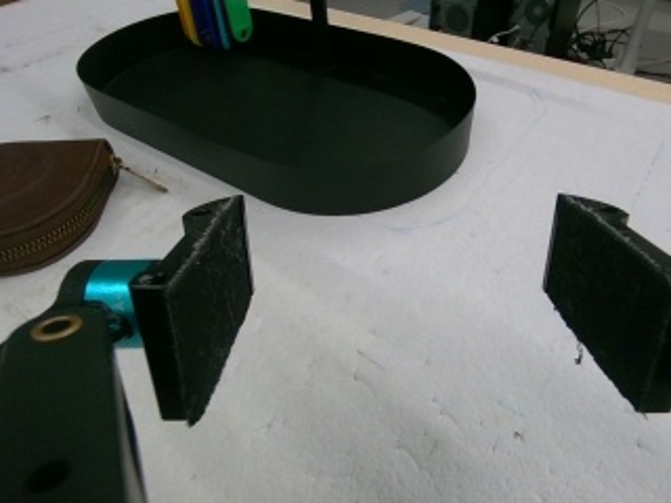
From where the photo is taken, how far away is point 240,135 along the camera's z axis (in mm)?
298

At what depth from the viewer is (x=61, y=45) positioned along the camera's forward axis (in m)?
0.444

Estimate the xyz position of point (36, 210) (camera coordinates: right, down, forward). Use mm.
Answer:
(-141, -19, 222)

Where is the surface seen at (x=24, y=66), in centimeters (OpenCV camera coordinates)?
(-27.2, -16.2, 41.2)

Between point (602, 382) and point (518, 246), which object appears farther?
point (518, 246)

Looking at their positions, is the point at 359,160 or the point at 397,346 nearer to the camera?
the point at 397,346

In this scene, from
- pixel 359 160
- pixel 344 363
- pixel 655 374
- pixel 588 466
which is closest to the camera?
pixel 655 374

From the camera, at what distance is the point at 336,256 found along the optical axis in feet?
0.707

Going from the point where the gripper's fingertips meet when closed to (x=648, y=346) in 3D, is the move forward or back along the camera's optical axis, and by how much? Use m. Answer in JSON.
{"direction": "back", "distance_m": 0.043}

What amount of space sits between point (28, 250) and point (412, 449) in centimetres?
19.5

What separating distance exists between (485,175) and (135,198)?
0.644 feet

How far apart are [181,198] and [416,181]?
13.0 cm

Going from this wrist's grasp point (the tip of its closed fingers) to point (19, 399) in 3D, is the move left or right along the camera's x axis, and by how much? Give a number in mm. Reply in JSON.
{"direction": "left", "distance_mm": 53}

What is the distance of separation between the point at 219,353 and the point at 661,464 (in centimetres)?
14.3

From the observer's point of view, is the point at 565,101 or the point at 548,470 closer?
the point at 548,470

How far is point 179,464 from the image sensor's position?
0.510 feet

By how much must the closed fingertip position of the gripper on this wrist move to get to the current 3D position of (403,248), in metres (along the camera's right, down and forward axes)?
(0.017, -0.008, 0.103)

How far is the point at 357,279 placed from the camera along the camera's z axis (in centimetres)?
20.4

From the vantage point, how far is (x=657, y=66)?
1.567 m

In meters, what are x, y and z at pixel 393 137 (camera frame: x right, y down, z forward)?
(0.036, -0.071, 0.282)

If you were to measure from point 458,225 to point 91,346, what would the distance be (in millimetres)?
186

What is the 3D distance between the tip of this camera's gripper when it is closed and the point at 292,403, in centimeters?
7.9

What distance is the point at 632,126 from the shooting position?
268mm

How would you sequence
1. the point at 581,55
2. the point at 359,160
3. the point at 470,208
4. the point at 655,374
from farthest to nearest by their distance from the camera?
the point at 581,55, the point at 359,160, the point at 470,208, the point at 655,374

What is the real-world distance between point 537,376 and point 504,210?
9.3 centimetres

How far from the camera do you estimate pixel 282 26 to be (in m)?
0.369

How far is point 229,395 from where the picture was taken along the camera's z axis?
0.171m
